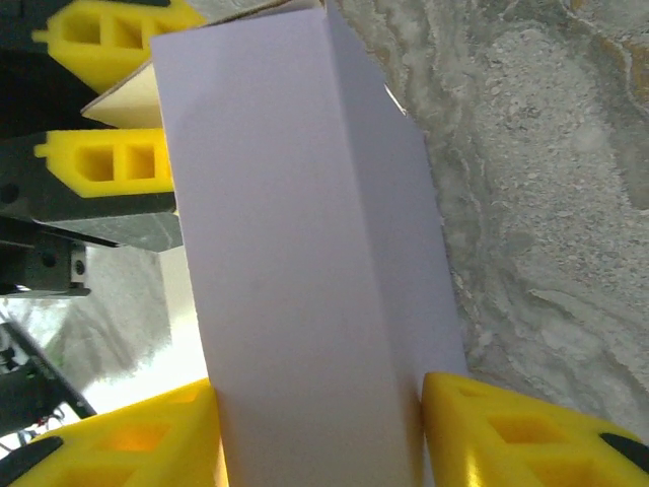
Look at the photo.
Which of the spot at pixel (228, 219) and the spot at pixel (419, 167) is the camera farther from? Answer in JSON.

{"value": "spot at pixel (419, 167)"}

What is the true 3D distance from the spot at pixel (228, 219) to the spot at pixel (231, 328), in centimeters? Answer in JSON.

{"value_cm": 2}

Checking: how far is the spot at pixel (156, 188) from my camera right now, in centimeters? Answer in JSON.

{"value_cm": 11}

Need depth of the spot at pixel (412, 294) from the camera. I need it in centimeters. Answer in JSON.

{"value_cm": 11}

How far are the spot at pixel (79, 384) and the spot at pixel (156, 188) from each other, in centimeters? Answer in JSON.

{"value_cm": 39}

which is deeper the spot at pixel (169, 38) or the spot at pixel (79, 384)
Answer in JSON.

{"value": "spot at pixel (79, 384)"}

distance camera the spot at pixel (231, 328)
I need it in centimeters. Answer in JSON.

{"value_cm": 8}

